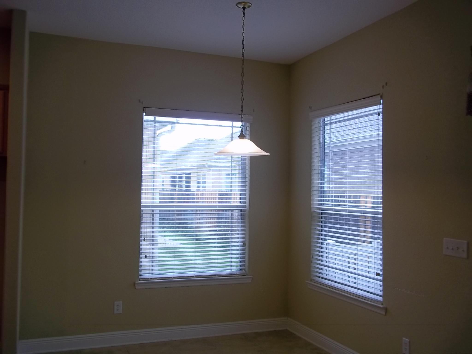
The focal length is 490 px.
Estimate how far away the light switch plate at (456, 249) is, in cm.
336.3
